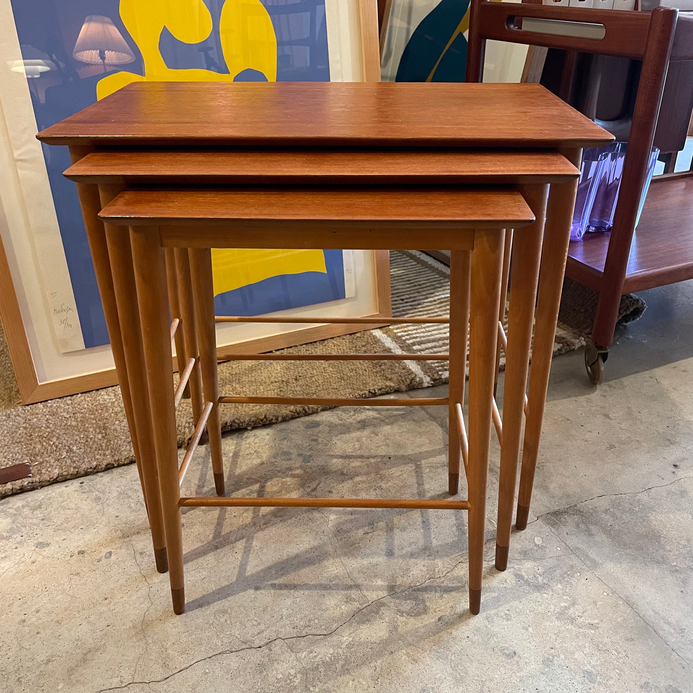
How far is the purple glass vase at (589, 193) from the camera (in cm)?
164.8
